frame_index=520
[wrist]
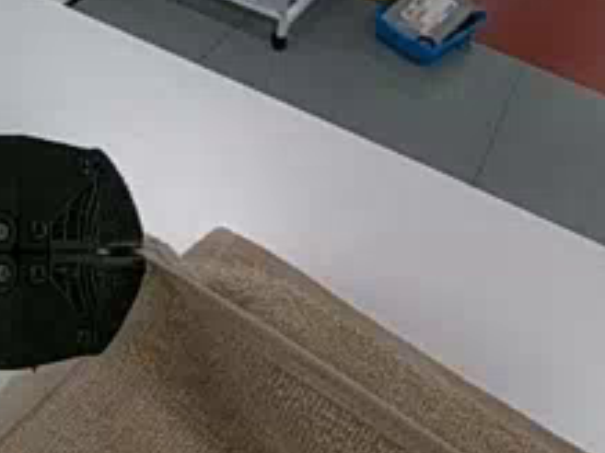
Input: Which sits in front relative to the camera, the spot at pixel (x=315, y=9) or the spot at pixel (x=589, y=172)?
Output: spot at pixel (x=589, y=172)
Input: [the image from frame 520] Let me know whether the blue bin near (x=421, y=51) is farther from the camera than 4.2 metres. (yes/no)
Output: No
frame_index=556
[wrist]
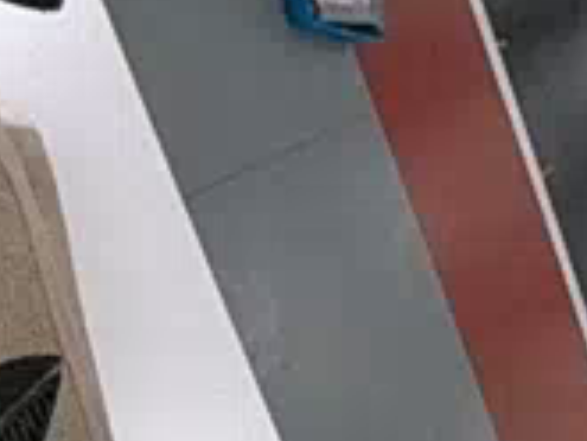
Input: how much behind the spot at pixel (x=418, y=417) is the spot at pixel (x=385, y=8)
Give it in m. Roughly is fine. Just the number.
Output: 0.3
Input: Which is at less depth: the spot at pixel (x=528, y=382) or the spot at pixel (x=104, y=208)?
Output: spot at pixel (x=104, y=208)
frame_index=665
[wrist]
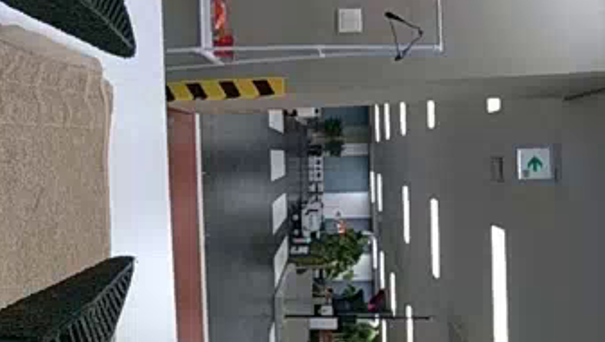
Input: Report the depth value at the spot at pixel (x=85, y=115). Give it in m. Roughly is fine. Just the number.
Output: 0.4
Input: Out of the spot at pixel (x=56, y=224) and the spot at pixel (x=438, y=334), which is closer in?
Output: spot at pixel (x=56, y=224)
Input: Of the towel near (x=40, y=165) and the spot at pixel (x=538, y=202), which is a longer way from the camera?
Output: spot at pixel (x=538, y=202)
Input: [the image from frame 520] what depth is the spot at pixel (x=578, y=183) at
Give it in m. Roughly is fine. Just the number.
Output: 1.5
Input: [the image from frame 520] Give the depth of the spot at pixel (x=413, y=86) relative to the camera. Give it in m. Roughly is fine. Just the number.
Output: 1.7
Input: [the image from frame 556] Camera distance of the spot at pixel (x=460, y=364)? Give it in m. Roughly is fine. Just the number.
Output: 2.1
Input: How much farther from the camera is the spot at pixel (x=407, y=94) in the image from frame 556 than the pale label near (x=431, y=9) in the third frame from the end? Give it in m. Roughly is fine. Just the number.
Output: 0.5
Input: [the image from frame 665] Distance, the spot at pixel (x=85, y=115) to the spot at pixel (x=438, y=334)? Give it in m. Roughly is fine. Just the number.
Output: 6.9
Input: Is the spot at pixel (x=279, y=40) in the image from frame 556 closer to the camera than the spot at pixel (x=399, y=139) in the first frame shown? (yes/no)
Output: No
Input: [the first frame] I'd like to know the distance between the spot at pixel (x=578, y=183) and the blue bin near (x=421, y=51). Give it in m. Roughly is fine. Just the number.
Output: 0.6
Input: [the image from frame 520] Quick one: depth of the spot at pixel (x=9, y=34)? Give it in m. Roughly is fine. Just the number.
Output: 0.4
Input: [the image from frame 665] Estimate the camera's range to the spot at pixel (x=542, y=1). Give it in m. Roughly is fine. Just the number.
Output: 2.0
